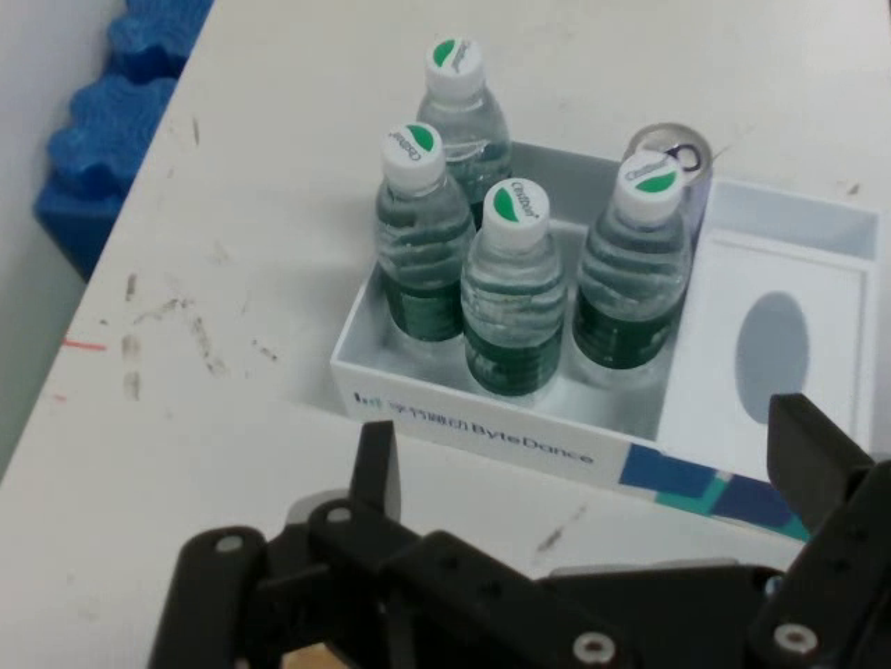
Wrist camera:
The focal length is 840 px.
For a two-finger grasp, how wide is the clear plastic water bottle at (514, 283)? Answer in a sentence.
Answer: I'd estimate 2.2 inches.
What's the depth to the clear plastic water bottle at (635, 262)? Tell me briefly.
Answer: Depth: 17.4 inches.
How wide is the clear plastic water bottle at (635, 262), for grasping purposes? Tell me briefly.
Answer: Around 2.3 inches, I'd say.
